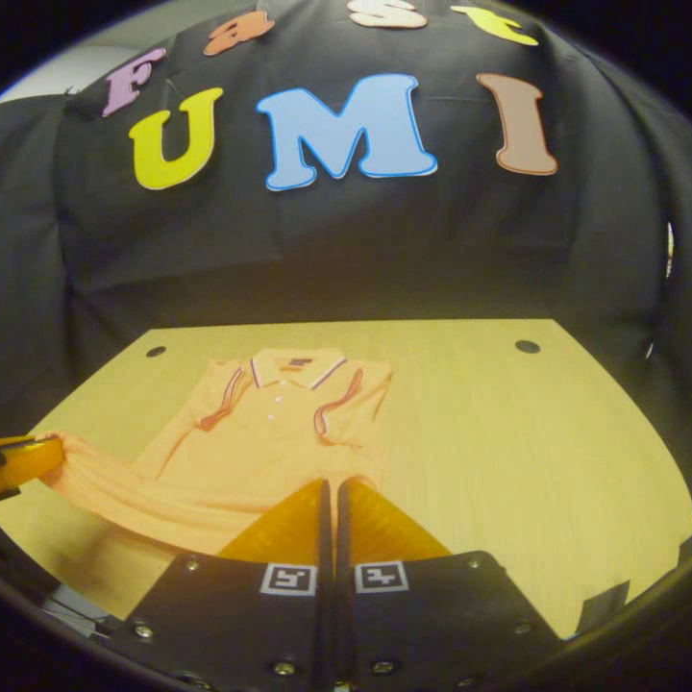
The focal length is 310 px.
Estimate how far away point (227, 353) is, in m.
0.63
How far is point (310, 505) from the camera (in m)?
0.12
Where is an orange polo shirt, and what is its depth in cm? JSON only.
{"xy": [272, 429], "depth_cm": 40.9}
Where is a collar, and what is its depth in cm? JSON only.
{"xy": [302, 366], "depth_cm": 54.3}
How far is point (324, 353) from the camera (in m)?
0.58
